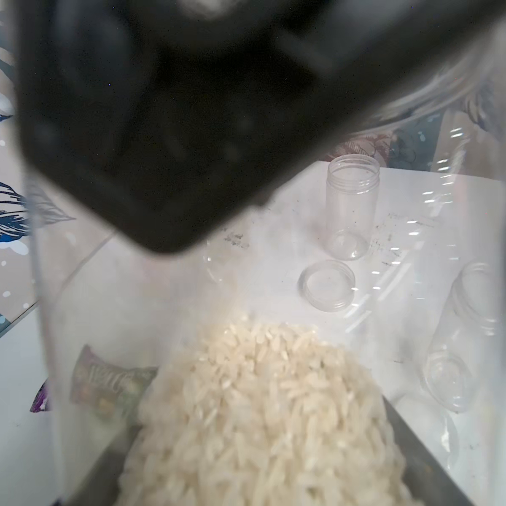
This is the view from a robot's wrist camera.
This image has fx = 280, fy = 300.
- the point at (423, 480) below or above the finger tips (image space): Below.
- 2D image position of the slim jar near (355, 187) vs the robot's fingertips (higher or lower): Higher.
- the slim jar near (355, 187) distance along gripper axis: 26.8 centimeters.
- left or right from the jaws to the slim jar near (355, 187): Right.
